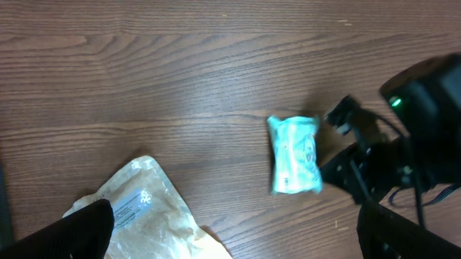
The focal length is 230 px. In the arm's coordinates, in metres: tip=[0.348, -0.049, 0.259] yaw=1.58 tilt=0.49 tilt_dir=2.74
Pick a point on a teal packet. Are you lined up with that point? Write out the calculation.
Teal packet: pixel (297, 177)
Where the gripper would land: (194, 149)
Offset right in the image ≈ 0.156 m
Offset up in the image ≈ -0.040 m
Image right, in the arm's axes = (cos(yaw), sin(yaw)) = (cos(1.58), sin(1.58)) = (-0.009, 1.000)
Image up, in the arm's axes = (-sin(yaw), cos(yaw)) = (-1.000, -0.009)
Move = offset right * image right + offset up * image up = 0.156 * (-0.009, 1.000) + (-0.040) * (-1.000, -0.009) = (0.039, 0.156) m
New position = tip + move = (0.348, -0.049) + (0.039, 0.156) = (0.387, 0.107) m
Distance to move = sqrt(0.039^2 + 0.156^2) = 0.161 m
Lined up (within 0.02 m)? 0.161 >= 0.02, so no
